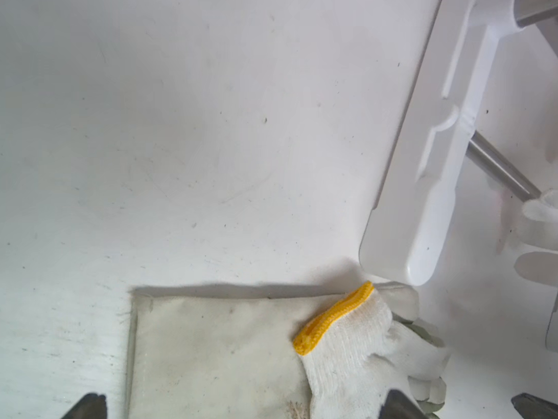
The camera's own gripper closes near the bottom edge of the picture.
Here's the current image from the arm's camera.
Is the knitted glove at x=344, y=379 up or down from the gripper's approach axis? down
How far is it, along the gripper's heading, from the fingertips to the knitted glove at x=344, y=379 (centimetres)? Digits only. 10.9
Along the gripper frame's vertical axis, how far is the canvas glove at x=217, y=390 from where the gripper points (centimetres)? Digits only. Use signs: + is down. 9.5
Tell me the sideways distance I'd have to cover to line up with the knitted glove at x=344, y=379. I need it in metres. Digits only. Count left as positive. -0.072
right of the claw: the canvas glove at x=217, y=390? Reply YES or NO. NO.
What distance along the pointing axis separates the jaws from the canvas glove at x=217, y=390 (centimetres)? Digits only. 7.8
